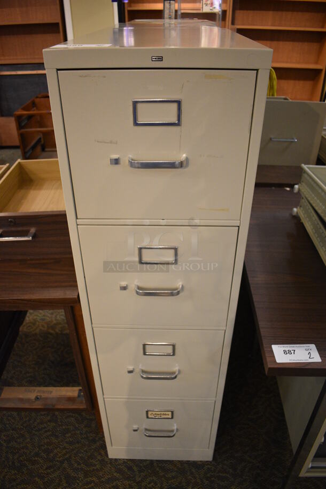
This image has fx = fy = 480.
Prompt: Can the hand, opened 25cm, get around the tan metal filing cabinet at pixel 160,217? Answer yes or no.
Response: no

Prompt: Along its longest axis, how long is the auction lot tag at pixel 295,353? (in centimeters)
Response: 11.0cm, roughly.

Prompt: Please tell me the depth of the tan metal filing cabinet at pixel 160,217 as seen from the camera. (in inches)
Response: About 44.6in from the camera.

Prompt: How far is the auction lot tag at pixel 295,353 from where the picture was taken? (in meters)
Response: Around 1.190m.

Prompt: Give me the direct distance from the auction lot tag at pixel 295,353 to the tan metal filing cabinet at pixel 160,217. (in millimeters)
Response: I'd say 474mm.

